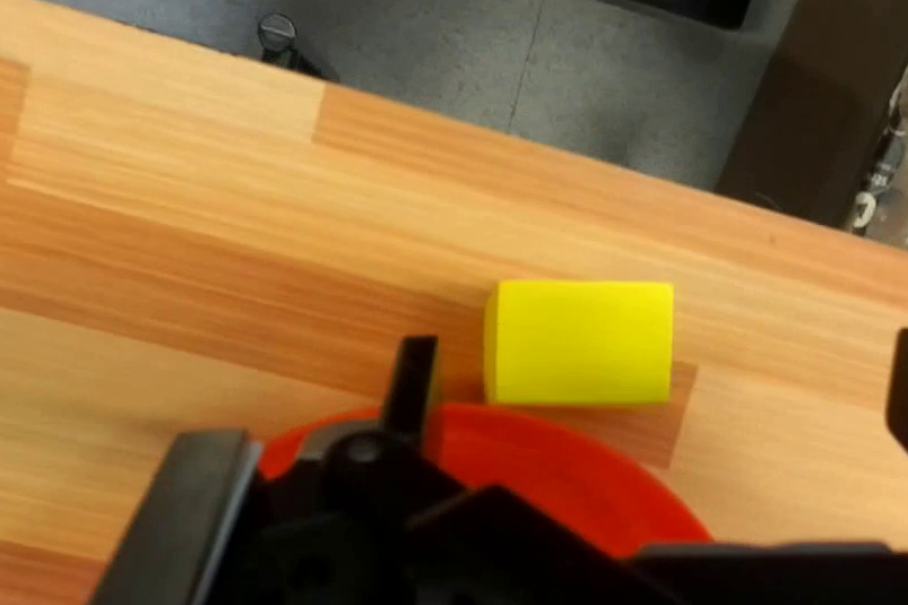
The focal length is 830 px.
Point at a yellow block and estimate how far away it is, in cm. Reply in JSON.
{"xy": [577, 334], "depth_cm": 19.1}
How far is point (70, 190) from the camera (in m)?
0.209
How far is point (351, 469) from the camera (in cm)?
10.9
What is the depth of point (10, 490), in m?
0.216
